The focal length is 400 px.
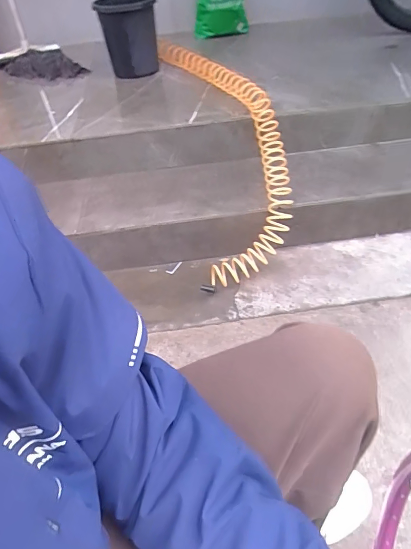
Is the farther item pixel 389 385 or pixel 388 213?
pixel 388 213

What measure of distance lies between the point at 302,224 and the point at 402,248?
0.31 metres

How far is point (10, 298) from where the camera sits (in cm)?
19.1

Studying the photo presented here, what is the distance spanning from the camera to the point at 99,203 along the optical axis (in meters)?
1.34

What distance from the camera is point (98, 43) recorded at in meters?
1.81

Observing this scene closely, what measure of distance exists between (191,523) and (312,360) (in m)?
0.18

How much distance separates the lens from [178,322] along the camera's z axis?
109.3 centimetres

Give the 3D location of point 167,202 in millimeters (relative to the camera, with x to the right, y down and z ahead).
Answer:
(-120, -226, 1241)

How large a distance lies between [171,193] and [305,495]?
101.0cm

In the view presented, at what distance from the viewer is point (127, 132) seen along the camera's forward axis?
1.34m

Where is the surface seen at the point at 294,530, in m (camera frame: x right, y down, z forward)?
(0.067, 0.192, 0.297)

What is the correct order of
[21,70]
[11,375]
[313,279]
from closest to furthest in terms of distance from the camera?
[11,375] → [313,279] → [21,70]

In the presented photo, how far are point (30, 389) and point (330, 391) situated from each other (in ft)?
0.87

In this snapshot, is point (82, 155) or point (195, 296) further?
point (82, 155)

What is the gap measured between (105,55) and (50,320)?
1.92 meters

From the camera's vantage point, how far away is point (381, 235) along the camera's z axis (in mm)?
1242

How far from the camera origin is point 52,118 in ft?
6.46

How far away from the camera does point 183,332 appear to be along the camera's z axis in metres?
1.06

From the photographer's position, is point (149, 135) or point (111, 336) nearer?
point (111, 336)

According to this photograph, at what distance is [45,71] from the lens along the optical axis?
1913 mm

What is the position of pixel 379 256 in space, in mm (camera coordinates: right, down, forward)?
(512, -53, 1162)

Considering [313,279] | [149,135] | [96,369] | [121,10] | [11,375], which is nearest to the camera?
[11,375]

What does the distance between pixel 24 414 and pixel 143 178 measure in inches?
46.37
